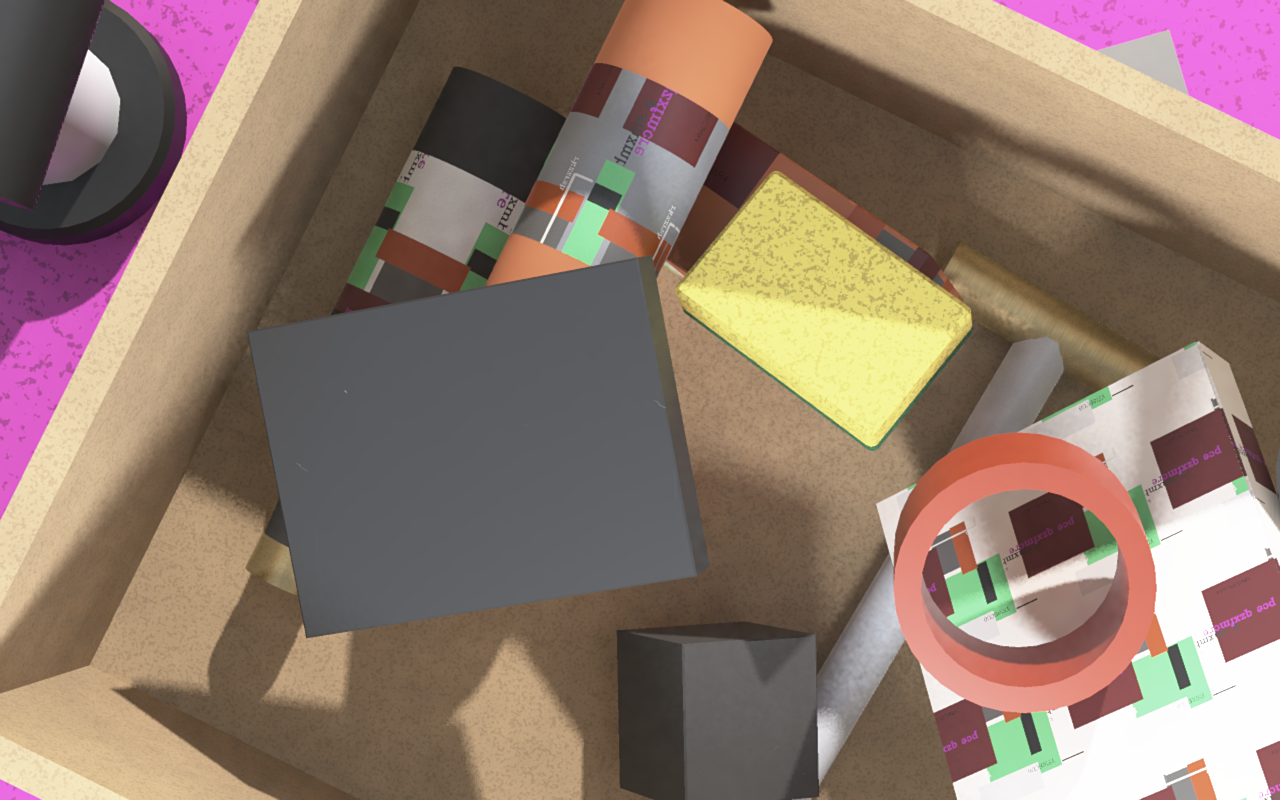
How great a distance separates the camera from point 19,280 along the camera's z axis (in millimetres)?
1098

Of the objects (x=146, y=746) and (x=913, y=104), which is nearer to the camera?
(x=146, y=746)

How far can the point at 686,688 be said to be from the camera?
100.0 cm

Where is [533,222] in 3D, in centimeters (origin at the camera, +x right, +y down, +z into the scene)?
(-4.1, -6.9, 96.5)

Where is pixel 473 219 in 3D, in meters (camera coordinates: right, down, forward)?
(-0.069, -0.075, 1.036)

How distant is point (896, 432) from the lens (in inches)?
42.91

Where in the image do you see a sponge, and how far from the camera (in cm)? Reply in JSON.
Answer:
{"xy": [825, 310], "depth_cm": 95.4}

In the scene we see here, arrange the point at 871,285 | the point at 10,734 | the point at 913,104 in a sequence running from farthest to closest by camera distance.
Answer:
the point at 913,104 → the point at 871,285 → the point at 10,734

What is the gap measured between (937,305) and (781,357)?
63 mm

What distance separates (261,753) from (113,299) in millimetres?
279

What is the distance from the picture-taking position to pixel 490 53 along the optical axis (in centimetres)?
109.7

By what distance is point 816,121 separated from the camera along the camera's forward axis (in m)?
1.095

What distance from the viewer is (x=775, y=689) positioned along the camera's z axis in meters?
1.018

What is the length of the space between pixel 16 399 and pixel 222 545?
0.112m

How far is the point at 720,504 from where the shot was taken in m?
1.089

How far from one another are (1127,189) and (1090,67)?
14.4 centimetres

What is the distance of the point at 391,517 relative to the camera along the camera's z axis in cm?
93.9

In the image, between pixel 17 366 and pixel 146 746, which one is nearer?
pixel 146 746
